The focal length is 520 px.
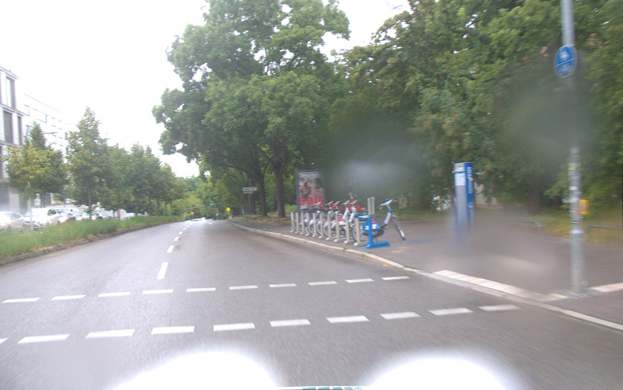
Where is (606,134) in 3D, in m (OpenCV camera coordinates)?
(6.80, -1.27, 12.26)

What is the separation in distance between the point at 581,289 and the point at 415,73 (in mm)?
15542

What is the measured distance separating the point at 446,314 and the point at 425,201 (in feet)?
63.0

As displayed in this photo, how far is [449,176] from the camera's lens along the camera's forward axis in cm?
2144

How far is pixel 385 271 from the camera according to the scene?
404 inches

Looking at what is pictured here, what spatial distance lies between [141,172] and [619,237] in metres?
42.6

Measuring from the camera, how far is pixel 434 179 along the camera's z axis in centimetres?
2263

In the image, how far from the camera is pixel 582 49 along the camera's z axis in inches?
284

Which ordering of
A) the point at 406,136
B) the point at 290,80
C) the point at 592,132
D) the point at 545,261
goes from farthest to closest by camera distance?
the point at 290,80 → the point at 406,136 → the point at 592,132 → the point at 545,261

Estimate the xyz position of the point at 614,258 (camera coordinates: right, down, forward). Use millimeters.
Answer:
(5342, 1139, 9413)

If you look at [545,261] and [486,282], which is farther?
[545,261]

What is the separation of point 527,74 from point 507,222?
4.72 m

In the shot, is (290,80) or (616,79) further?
(290,80)

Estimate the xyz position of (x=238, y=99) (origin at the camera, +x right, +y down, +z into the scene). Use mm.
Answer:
(-3818, -4264, 25459)

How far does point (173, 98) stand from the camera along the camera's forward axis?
1146 inches

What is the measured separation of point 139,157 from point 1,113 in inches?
856

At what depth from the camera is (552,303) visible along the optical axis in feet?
22.3

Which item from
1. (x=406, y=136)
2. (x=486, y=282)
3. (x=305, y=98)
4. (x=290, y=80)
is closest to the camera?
(x=486, y=282)

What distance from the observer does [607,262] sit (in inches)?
359

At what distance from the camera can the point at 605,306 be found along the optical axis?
6426mm

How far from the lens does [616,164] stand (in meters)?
14.1

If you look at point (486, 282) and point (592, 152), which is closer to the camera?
point (486, 282)

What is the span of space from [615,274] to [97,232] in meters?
23.5
